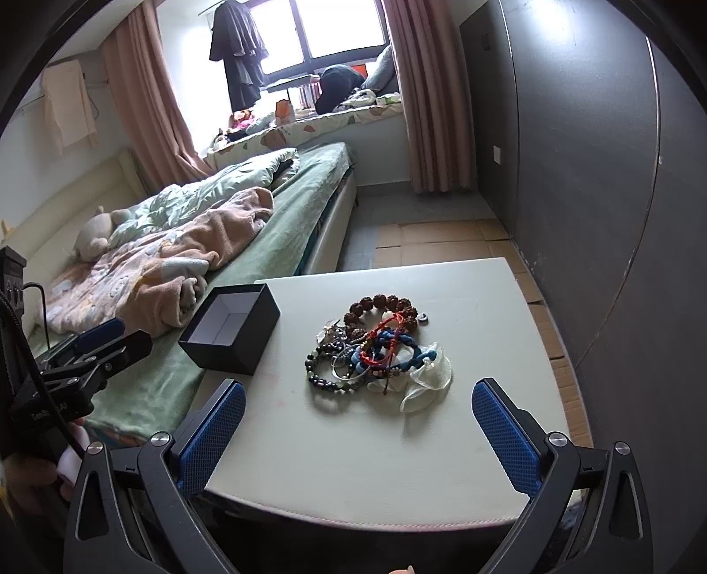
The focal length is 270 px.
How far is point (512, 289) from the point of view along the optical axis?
33.0cm

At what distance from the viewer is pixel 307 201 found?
32.03 inches

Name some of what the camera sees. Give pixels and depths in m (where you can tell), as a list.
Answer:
- small clear pouch (427, 384)
- box (232, 329)
- jewelry (376, 349): 0.297 m
- table (376, 464): 0.216 m

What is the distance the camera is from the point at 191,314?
0.45 m

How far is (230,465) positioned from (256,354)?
0.15m

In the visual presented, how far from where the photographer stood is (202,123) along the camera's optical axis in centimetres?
163.8

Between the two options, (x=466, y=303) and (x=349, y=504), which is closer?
(x=349, y=504)

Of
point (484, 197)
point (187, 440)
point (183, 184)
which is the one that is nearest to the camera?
point (187, 440)

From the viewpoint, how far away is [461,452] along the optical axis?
20.5cm

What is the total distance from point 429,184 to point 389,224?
41.6 cm

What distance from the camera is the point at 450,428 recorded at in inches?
8.86

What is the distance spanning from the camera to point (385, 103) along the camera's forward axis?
4.457 ft

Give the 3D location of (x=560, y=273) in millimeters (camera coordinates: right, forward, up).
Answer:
(663, 705, 99)

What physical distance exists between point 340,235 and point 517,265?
30.84 inches

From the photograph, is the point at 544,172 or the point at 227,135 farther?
the point at 227,135

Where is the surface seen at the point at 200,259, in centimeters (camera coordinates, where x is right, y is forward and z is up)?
(-33.8, 51.2, 9.6)

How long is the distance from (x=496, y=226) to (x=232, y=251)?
125.8cm

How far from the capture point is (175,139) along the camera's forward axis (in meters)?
1.44
